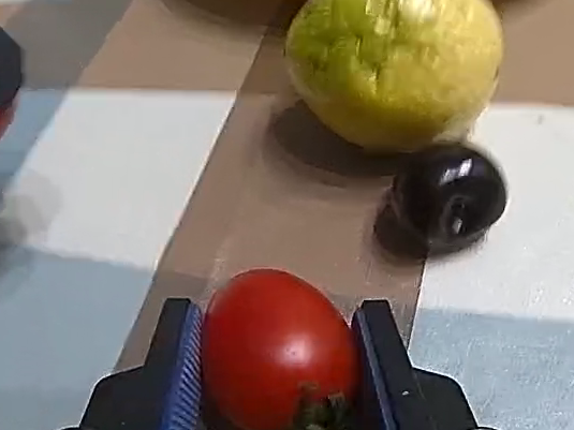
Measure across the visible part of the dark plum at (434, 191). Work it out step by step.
Actual span ≈ 2.5 cm
Edge pixels: (401, 163), (485, 233)
Span in pixels = sqrt((485 - 401)^2 + (233 - 163)^2) = 109 px
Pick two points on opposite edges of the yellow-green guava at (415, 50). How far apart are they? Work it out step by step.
Actual span ≈ 5.5 cm
Edge pixels: (292, 82), (502, 29)
Span in pixels = sqrt((502 - 292)^2 + (82 - 29)^2) = 217 px
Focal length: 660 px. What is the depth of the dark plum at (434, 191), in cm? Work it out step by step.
Distance = focal length * actual span / span in pixels = 660 * 2.5 / 109 = 15.1 cm
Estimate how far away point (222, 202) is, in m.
0.18
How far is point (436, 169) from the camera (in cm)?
14.4
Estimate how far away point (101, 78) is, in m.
0.24
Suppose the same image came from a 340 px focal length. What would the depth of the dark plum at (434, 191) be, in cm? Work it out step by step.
Distance = focal length * actual span / span in pixels = 340 * 2.5 / 109 = 7.8 cm
